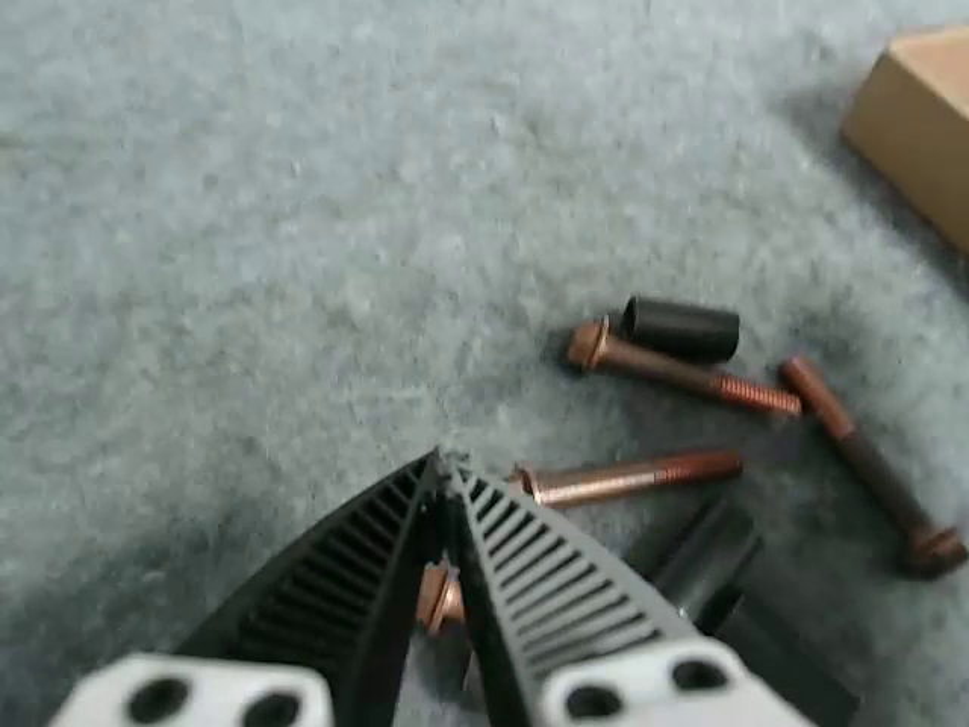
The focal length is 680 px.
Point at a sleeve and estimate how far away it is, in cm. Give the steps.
Pixel: (682, 327)
Edge pixels: (670, 355), (679, 303)
Size in the image = sqrt((679 - 670)^2 + (355 - 303)^2) = 53 px
True size ≈ 1.7 cm
Depth = focal length * true size / size in the image = 680 * 1.7 / 53 = 21.8 cm
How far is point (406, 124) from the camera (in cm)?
27.3
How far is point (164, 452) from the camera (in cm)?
18.7
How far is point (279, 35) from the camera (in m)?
0.300
